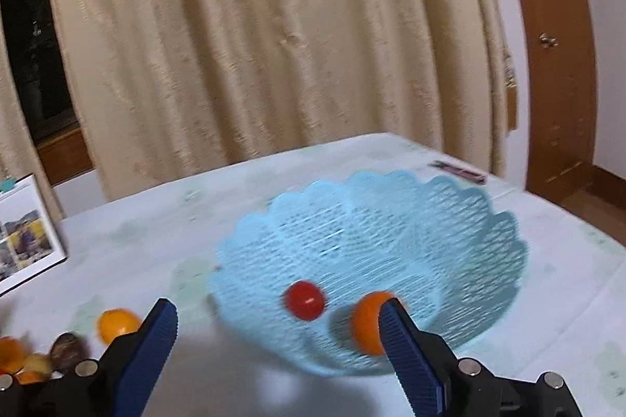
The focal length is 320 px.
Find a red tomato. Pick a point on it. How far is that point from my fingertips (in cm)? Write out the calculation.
Where the fingertips would meet: at (277, 308), depth ~ 12.9 cm
Red tomato: at (303, 298), depth ~ 21.4 cm
Ahead = object depth - fingertip depth = 21.4 - 12.9 = 8.5 cm
Right of the fingertips ~ 1.8 cm
Down from the fingertips ~ 1.7 cm
Straight-line distance = sqrt(ahead**2 + right**2 + down**2) = sqrt(8.5**2 + 1.8**2 + 1.7**2) = 8.9 cm
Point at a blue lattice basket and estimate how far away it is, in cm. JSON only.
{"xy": [433, 242], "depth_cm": 24.5}
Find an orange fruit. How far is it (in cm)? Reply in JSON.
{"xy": [115, 321], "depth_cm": 21.9}
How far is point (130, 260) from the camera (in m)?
0.36
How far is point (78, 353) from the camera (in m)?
0.21
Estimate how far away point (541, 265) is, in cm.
19.9
